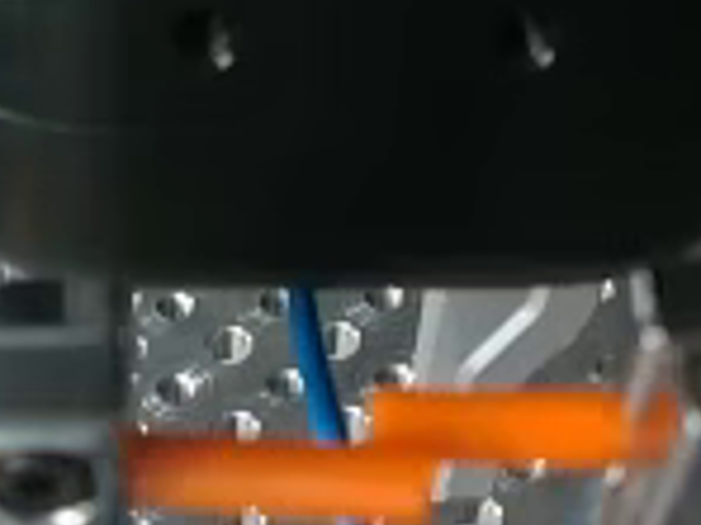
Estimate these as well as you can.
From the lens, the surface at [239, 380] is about 26.2 centimeters away.
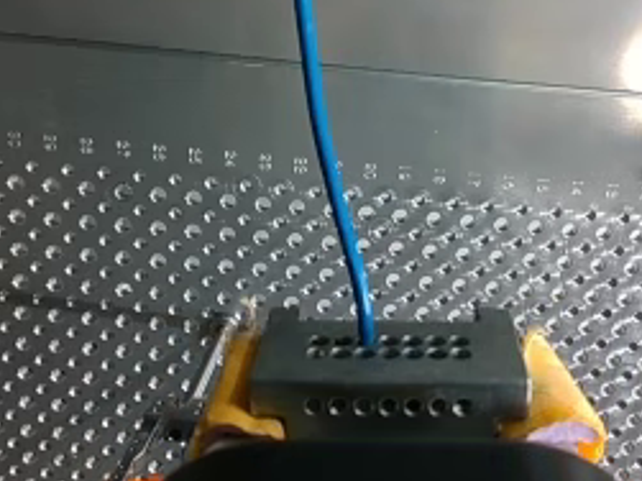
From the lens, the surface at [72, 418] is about 49.7 centimeters away.
